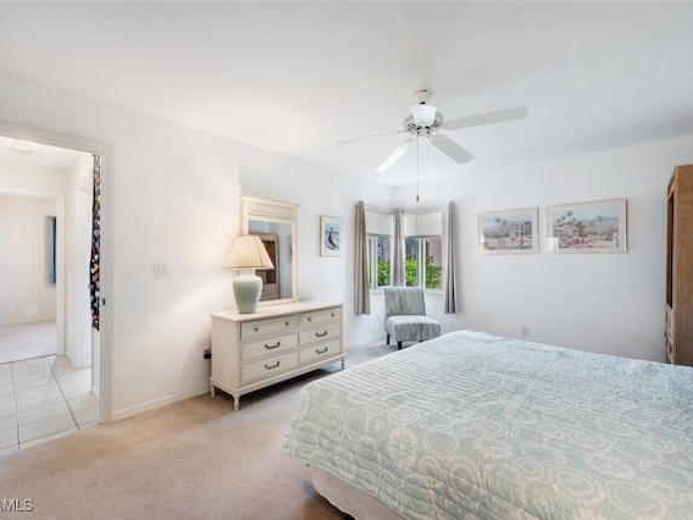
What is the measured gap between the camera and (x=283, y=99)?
8.21 ft

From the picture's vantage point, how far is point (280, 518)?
1.62 meters

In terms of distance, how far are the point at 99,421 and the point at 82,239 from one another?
216 centimetres

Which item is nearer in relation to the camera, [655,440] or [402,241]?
[655,440]

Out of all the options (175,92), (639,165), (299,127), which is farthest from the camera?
(639,165)

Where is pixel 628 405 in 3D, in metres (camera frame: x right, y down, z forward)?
(1.23, 0.63, 1.46)

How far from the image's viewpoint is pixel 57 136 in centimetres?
233

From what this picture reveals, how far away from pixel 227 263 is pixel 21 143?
2344 mm

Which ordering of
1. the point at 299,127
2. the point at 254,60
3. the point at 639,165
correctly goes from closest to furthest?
the point at 254,60
the point at 299,127
the point at 639,165

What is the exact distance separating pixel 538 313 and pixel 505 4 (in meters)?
3.63

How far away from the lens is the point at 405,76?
2202 millimetres

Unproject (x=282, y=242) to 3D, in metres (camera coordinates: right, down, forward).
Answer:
(-0.75, -0.21, 3.82)

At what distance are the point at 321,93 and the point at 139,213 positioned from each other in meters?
1.80

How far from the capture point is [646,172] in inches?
140

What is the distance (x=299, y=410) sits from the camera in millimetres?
1712

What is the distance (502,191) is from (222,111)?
3.61m

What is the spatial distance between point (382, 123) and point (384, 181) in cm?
224

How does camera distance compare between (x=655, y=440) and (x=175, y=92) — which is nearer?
(x=655, y=440)

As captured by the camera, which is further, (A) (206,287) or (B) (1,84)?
(A) (206,287)

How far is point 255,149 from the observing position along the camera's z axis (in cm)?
358

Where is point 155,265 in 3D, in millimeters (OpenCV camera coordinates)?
(-1666, 46, 2837)

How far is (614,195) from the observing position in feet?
12.3

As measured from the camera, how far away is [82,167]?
3.59 meters
